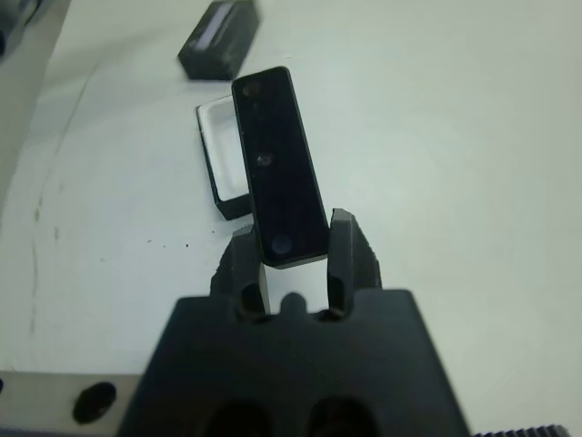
Seen from the camera, the box @ (215,167) lies at a depth of 19.9 cm.
Seen from the camera, point (150,189) lies at a depth of 22.6 cm.
Seen from the camera, point (218,219) lies at a depth of 20.5 cm.
Seen from the camera, point (51,106) lies at a depth of 29.7 cm.
Seen from the camera, point (219,211) lies at a depth of 20.9 cm.
Seen from the camera, point (97,53) lies at a depth of 33.8 cm.
